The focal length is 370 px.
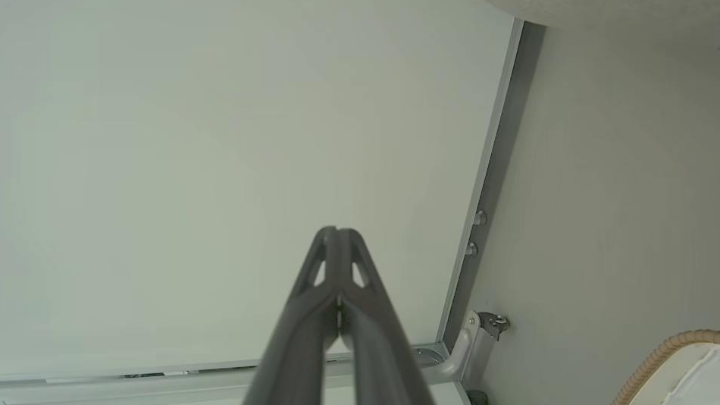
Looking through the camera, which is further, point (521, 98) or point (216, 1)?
point (521, 98)

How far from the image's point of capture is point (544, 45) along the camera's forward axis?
72.2 centimetres

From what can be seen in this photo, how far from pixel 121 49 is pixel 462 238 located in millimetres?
774

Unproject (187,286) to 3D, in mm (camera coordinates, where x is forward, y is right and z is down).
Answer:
(804, -388, 189)

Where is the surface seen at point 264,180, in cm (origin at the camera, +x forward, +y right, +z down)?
(72.2, -18.9, -4.3)

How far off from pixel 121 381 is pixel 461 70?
39.66 inches

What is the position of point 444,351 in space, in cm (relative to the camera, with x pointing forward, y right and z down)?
(103.5, 22.9, 40.7)

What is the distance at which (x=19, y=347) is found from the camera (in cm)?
80.1

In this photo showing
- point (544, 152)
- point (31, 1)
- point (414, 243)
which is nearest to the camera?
point (31, 1)

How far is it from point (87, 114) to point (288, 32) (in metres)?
0.37

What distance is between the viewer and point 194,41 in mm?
586

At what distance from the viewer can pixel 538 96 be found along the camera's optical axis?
29.34 inches

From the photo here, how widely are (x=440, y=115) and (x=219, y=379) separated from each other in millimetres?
772

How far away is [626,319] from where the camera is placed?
1.867ft

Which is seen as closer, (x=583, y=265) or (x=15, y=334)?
(x=583, y=265)

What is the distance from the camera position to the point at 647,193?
534 millimetres

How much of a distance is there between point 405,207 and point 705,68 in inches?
19.74

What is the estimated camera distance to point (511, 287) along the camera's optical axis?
841mm

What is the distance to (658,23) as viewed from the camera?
22.3cm

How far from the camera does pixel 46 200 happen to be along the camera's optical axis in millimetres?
651

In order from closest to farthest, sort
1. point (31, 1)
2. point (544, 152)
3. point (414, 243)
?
point (31, 1), point (544, 152), point (414, 243)

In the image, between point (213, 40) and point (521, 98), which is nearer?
point (213, 40)

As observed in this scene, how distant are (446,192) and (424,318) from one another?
375mm
